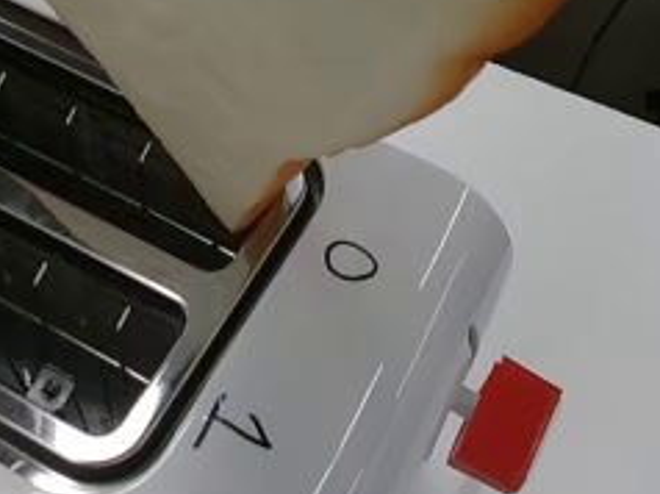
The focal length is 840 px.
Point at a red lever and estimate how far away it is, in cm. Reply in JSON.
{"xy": [500, 442], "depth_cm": 22.7}
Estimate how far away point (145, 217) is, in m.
0.255
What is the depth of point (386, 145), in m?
0.223
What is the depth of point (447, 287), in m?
0.205
